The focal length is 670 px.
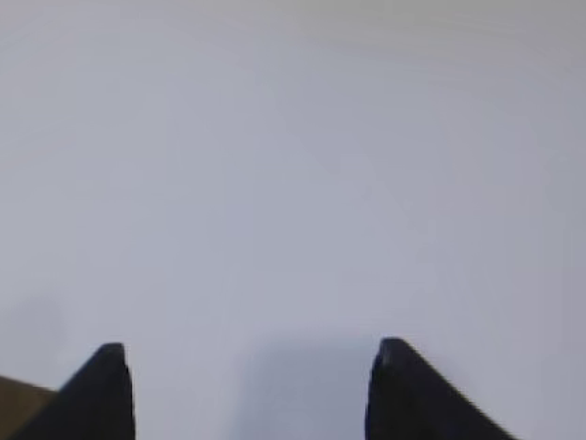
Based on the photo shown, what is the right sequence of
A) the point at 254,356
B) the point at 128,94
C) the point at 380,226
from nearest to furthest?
the point at 254,356, the point at 380,226, the point at 128,94

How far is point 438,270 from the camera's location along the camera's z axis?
349mm

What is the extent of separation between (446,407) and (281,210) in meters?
0.274

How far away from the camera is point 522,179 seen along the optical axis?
37.4 centimetres

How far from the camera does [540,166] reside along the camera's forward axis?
37.7 centimetres

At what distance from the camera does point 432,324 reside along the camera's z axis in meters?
0.336

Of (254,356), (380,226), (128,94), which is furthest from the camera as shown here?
(128,94)

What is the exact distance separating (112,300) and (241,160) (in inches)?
4.18

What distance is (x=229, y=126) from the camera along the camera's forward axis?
389 millimetres

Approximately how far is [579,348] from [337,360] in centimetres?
11.6

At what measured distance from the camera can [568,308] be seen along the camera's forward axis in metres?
0.341

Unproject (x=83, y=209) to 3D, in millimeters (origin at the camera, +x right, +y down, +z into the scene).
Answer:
(-115, -6, 363)

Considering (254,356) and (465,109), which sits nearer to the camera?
(254,356)

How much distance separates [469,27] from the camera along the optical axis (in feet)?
1.385

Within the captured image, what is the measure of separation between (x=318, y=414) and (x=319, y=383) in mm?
15

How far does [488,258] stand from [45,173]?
0.807 feet

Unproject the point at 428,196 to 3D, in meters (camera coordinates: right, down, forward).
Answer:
(0.073, -0.013, 0.369)

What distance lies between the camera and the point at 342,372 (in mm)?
325

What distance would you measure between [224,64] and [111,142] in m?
0.085

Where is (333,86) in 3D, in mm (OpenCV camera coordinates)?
(24, -80, 402)

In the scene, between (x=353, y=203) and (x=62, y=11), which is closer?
(x=353, y=203)

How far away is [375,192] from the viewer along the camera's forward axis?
370mm
